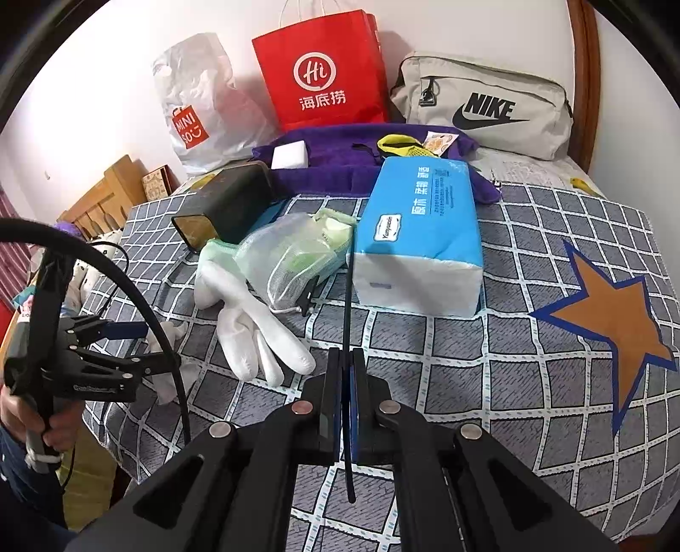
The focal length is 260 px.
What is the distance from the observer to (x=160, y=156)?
68.3 centimetres

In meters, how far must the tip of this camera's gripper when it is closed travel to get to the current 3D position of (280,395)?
0.070

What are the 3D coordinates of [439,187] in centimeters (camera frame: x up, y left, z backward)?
(8.2, -7.5, -18.9)

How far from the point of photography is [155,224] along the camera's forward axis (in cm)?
39.7

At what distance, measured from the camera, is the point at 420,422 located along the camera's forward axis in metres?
0.070

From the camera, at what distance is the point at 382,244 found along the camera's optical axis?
16.1 centimetres

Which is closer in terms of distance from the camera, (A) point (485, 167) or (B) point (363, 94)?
(A) point (485, 167)

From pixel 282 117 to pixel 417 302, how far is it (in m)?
0.507

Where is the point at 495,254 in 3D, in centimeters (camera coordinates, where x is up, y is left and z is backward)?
(3.1, -13.6, -20.9)

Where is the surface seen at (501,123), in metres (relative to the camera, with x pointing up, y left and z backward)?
(0.283, -0.266, -0.322)

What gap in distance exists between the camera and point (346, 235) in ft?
0.733

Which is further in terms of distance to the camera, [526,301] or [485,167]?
[485,167]

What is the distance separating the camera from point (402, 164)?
0.748 feet

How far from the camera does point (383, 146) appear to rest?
1.073 feet

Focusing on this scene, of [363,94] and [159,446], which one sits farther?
[363,94]

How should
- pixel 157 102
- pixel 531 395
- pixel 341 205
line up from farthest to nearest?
pixel 157 102
pixel 341 205
pixel 531 395

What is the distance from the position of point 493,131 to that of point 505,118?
37 mm

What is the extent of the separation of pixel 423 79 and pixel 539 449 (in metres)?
0.534

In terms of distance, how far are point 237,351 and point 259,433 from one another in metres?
0.107

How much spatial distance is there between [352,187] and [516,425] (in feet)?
0.949

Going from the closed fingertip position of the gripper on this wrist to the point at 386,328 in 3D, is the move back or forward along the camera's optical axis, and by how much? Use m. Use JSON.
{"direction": "forward", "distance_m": 0.054}

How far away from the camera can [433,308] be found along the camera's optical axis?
179mm

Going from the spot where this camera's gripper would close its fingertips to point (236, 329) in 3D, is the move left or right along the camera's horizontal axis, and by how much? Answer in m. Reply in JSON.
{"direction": "left", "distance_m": 0.077}

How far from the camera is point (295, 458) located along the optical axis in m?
0.063

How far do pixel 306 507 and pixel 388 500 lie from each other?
48mm

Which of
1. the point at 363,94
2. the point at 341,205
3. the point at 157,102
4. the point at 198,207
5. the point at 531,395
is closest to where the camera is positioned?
the point at 531,395

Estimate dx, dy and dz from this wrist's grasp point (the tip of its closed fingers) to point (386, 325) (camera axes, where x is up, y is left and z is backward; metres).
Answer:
(0.011, -0.029, -0.056)
